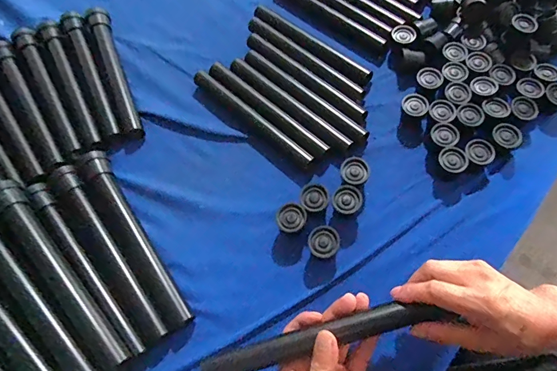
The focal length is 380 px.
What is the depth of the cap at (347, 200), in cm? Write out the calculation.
Opposite edges: (331, 200), (363, 200)
Real size ≈ 3.8 cm
Size in pixels = 363 - 331 = 32 px
Distance = focal length * real size / size in pixels = 380 * 3.8 / 32 = 45.1 cm
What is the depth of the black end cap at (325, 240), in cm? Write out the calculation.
Opposite edges: (323, 225), (323, 259)
Real size ≈ 3.9 cm
Size in pixels = 259 - 225 = 34 px
Distance = focal length * real size / size in pixels = 380 * 3.9 / 34 = 43.6 cm
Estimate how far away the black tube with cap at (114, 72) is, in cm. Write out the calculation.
Opposite edges: (94, 7), (132, 135)
Real size ≈ 19.8 cm
Size in pixels = sqrt((132 - 94)^2 + (135 - 7)^2) = 134 px
Distance = focal length * real size / size in pixels = 380 * 19.8 / 134 = 56.1 cm
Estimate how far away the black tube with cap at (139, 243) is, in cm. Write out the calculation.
Opposite edges: (86, 154), (179, 327)
Real size ≈ 23.2 cm
Size in pixels = sqrt((179 - 86)^2 + (327 - 154)^2) = 196 px
Distance = focal length * real size / size in pixels = 380 * 23.2 / 196 = 45.0 cm
